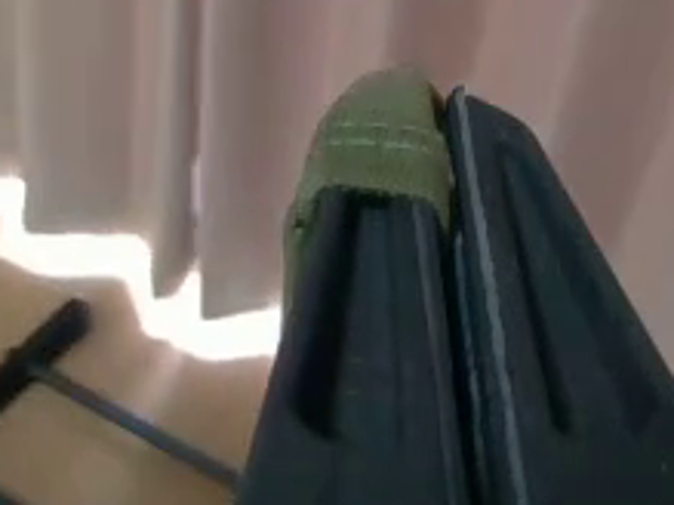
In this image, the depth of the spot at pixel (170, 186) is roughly 116 cm.
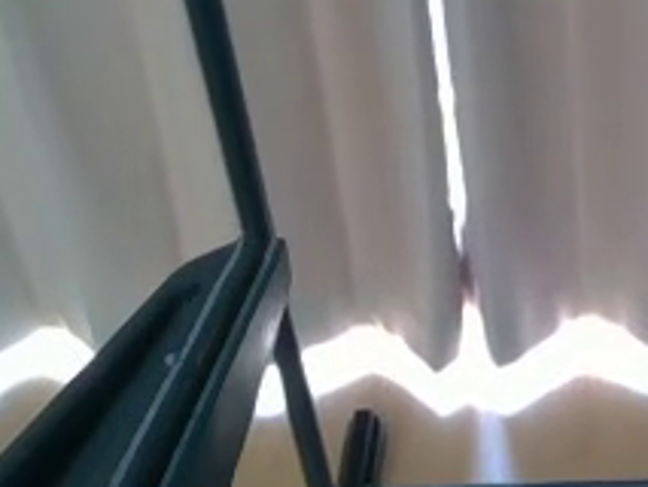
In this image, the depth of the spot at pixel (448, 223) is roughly 101 cm.
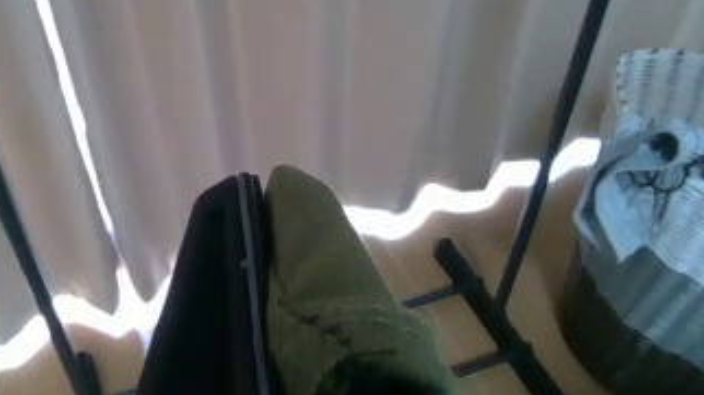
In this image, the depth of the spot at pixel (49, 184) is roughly 106 cm.
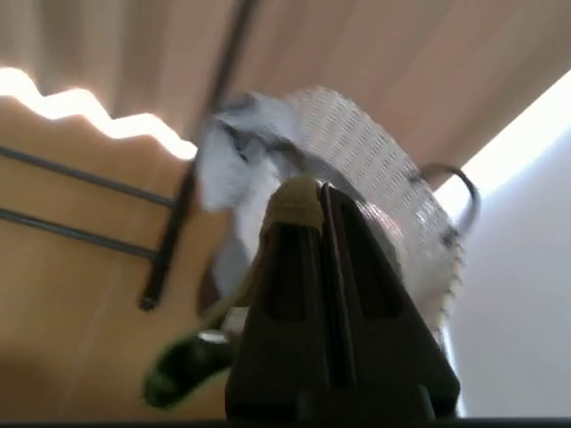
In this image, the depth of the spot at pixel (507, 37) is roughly 86 cm.
